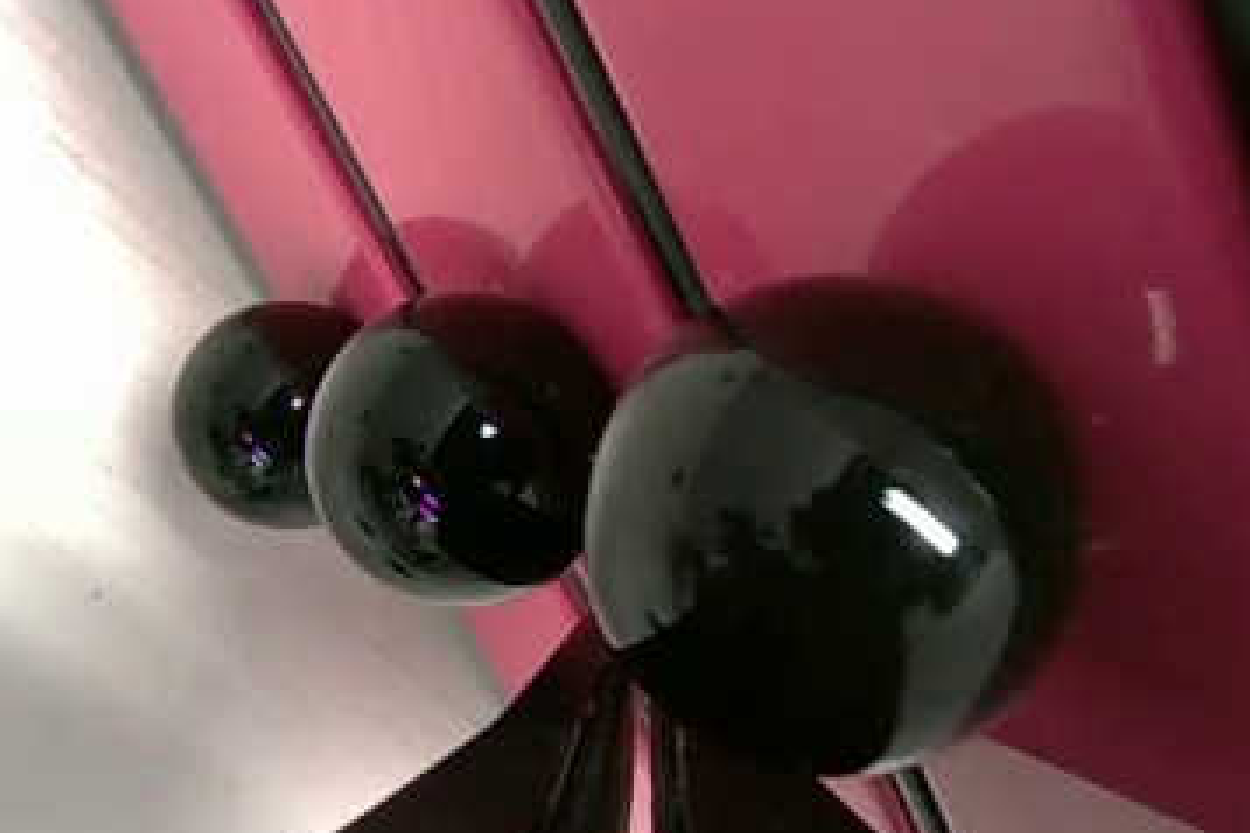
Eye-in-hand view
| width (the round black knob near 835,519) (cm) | 2.9 |
